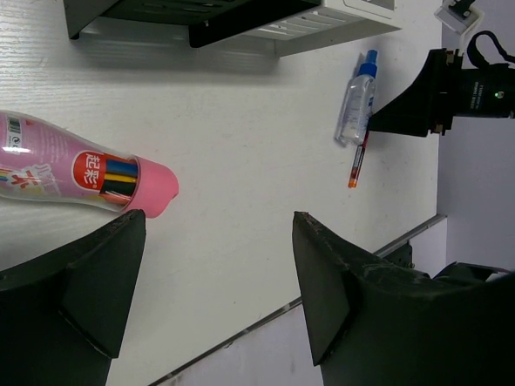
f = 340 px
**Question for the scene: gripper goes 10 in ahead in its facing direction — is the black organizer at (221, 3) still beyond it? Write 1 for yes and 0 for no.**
0

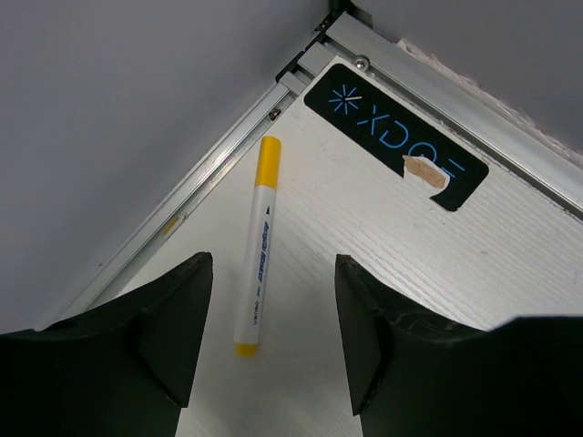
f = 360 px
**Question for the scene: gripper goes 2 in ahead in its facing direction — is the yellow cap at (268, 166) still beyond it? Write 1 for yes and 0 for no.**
1

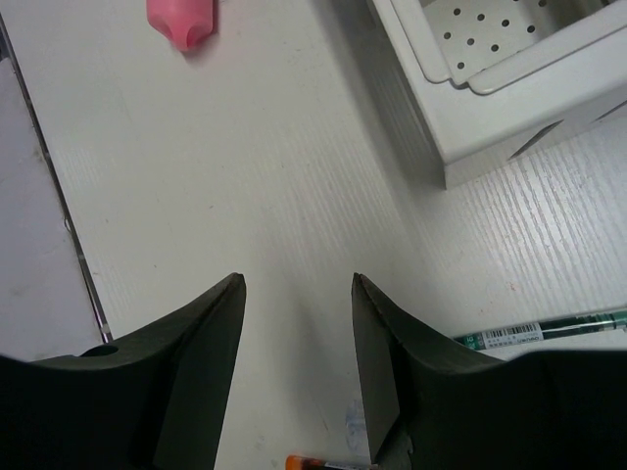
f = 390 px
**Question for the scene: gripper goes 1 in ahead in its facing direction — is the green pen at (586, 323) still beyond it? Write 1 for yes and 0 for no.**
0

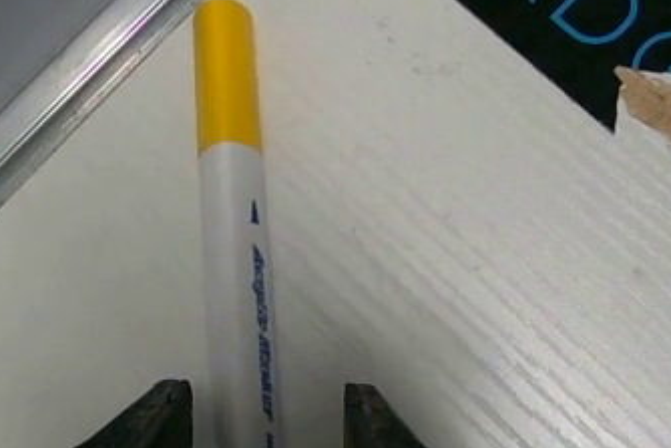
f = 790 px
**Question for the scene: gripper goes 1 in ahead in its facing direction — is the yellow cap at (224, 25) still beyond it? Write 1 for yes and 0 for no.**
1

